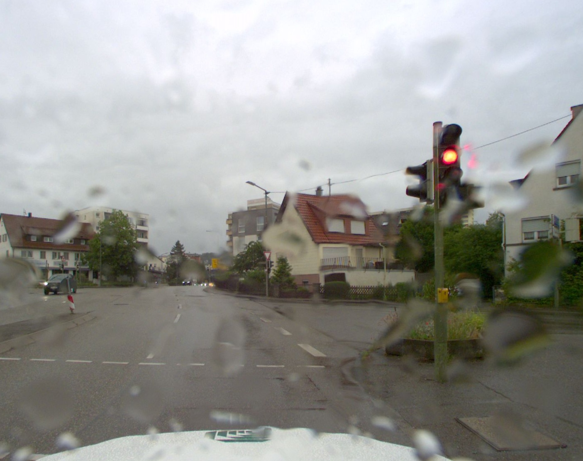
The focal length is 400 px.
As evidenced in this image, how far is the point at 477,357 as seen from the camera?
6.99 meters

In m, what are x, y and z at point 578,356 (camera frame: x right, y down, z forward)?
(4.52, 2.04, 7.06)

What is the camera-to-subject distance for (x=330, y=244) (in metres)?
33.9

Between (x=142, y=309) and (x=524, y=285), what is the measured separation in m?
19.0

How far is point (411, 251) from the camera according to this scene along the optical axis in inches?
1658

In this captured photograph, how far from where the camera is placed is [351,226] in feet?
120

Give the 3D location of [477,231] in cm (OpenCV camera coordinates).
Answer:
(1278, 22, 3093)

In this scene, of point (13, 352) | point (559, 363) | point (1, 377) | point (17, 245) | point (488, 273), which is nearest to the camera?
point (1, 377)

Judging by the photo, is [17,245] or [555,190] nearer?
[555,190]

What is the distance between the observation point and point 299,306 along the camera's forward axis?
66.9ft

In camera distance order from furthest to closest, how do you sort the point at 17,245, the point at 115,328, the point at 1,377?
the point at 17,245 → the point at 115,328 → the point at 1,377

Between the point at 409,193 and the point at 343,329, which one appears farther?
the point at 343,329

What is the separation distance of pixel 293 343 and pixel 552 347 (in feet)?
16.2

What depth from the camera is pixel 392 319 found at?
7933 mm

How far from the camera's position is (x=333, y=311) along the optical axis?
17.6 metres

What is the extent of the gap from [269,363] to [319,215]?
28891 mm

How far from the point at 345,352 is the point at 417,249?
3498 centimetres

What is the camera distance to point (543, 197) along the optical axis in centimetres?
2519

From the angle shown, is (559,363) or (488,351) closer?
(559,363)

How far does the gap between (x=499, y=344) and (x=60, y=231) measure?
263ft

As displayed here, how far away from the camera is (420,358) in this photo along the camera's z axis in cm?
694

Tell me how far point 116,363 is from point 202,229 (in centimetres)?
5569

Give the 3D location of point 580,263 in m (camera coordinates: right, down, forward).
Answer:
(13.82, 1.73, 22.03)
